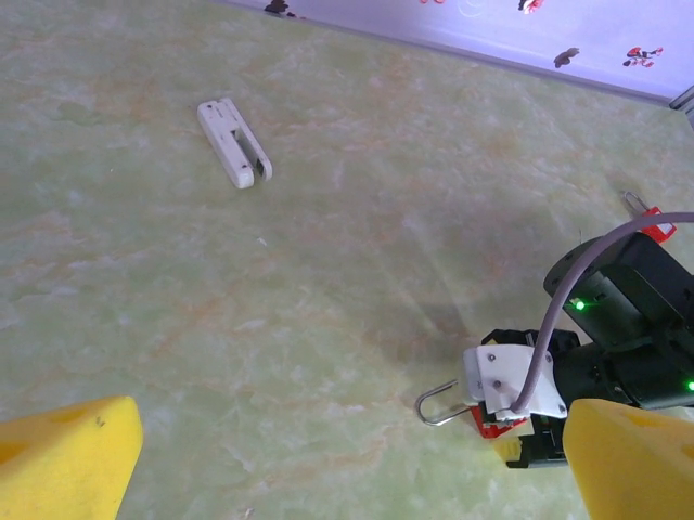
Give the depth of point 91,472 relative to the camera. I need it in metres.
0.078 m
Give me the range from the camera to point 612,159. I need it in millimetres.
676 mm
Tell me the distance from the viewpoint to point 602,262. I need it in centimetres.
27.1 cm
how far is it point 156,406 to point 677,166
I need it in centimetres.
86.5 cm
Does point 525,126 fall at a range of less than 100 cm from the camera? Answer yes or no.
yes
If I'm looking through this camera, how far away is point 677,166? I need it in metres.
0.726 m
